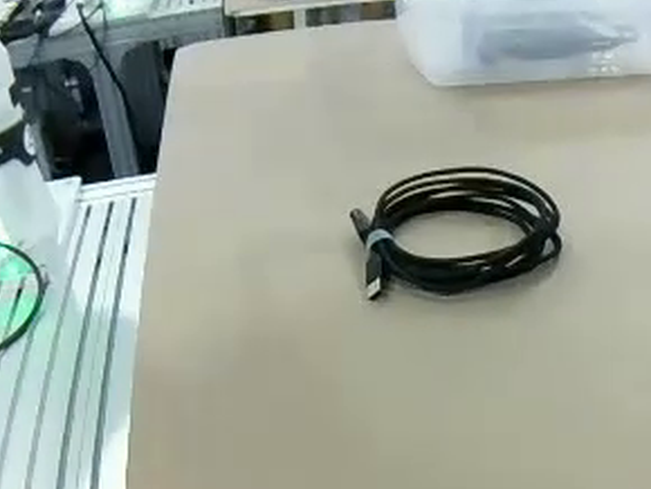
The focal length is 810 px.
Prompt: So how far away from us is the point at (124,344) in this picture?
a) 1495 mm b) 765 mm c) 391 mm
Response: b) 765 mm

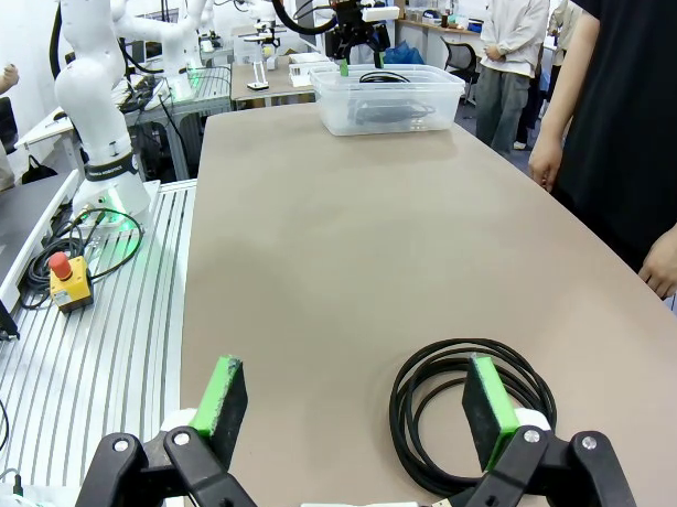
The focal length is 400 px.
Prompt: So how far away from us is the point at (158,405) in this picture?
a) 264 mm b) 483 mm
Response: b) 483 mm

